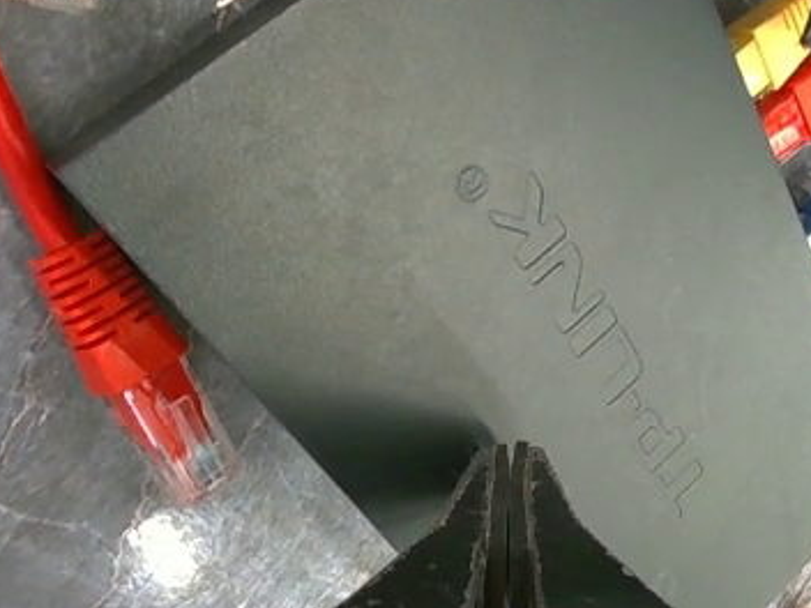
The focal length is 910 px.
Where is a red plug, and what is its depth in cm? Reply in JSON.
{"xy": [800, 111], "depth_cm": 17.6}
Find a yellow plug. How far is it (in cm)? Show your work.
Location: (766, 40)
Edges: (763, 3), (801, 63)
Span in pixels = sqrt((801 - 763)^2 + (63 - 3)^2) = 71 px
Actual span: about 1.4 cm
Depth = focal length * actual span / span in pixels = 910 * 1.4 / 71 = 17.9 cm
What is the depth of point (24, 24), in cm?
12.4
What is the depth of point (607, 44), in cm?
14.3
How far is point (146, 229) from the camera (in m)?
0.12
